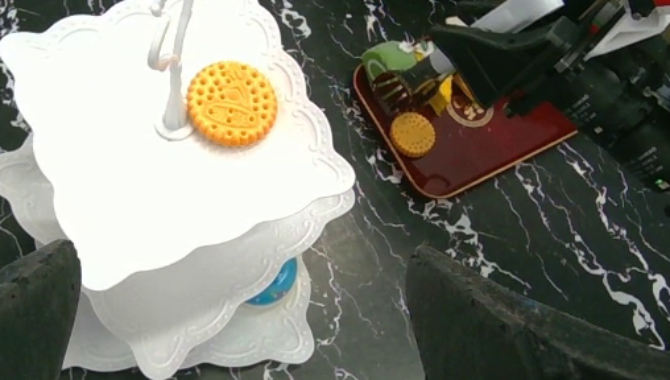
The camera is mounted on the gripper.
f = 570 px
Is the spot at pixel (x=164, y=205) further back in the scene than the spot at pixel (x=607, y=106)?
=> no
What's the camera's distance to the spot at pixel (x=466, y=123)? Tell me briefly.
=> Maybe 640 mm.
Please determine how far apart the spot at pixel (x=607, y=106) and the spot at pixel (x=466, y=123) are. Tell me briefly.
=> approx 232 mm
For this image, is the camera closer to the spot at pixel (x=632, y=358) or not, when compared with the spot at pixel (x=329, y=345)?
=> yes
